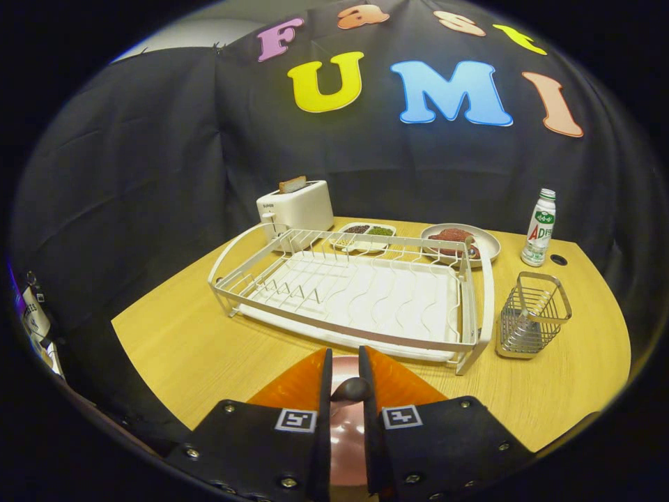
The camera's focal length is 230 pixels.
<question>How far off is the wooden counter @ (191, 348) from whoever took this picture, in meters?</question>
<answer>Somewhere near 0.300 meters.</answer>
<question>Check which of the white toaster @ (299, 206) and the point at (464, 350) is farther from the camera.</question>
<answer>That would be the white toaster @ (299, 206).</answer>
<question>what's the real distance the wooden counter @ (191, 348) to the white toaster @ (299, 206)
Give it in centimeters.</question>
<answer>approx 42.9 centimeters</answer>
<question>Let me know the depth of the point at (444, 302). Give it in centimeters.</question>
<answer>Its depth is about 33.0 centimeters.</answer>
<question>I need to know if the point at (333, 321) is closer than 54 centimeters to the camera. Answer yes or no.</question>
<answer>Yes</answer>
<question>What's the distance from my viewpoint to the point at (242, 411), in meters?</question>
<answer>Estimated at 0.060 meters.</answer>
